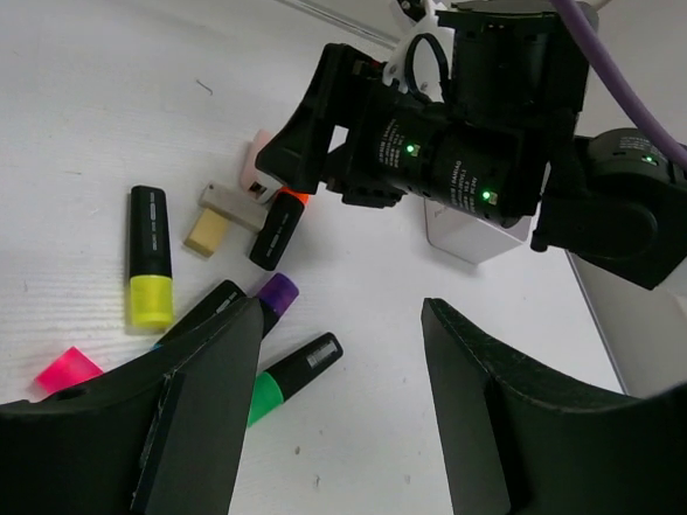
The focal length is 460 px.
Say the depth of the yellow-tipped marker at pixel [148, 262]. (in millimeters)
310 mm
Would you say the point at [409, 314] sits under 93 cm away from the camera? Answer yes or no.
Yes
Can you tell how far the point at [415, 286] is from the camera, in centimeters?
48.5 cm
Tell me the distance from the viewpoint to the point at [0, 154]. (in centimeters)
29.7 cm
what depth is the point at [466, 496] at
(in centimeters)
8.9 cm
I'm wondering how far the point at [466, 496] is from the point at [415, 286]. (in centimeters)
39.9 cm
